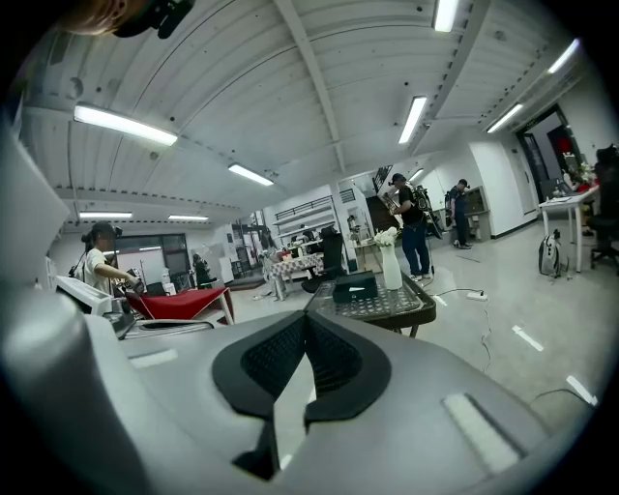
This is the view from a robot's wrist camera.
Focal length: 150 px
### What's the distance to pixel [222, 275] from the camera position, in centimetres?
Roughly 510.8 centimetres from the viewpoint.

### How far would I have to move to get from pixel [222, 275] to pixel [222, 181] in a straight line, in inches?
My estimate is 145.4 inches.

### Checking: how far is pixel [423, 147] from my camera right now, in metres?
Roughly 2.979 metres.

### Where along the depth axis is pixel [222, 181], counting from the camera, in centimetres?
About 293.9 centimetres from the camera.

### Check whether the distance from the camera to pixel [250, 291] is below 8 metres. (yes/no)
yes

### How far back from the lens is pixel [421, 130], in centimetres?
About 224.8 centimetres.

